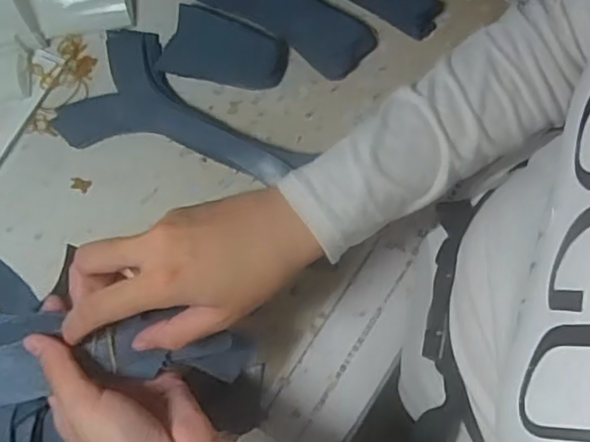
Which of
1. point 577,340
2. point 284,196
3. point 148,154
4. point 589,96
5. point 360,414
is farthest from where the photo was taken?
point 148,154

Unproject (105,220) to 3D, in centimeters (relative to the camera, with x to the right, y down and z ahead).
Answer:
(-14.8, -0.2, 51.7)

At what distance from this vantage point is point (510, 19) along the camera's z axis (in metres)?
0.368

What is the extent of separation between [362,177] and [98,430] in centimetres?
18.4

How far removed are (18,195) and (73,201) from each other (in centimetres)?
4.3

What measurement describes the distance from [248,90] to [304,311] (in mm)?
191

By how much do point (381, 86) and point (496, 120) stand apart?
181mm

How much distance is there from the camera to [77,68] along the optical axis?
1.787ft

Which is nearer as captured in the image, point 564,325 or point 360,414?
point 564,325

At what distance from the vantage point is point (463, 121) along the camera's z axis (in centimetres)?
34.3

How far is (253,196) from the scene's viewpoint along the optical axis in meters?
0.355

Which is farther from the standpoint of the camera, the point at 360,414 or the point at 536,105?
the point at 360,414

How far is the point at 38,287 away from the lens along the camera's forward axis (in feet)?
1.665

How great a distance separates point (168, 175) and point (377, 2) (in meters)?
0.229

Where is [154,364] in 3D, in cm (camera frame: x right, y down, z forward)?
(-8.0, 8.2, 38.3)

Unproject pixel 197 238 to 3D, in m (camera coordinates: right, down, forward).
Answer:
(-0.049, 0.008, 0.331)

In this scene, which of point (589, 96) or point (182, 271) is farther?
point (182, 271)

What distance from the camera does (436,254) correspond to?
39.8 centimetres

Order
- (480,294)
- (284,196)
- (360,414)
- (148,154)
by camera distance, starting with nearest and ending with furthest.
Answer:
1. (480,294)
2. (284,196)
3. (360,414)
4. (148,154)

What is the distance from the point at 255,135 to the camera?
1.705 feet

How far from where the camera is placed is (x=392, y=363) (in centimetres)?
47.7

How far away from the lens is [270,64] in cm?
52.3

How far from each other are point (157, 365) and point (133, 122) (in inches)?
8.69
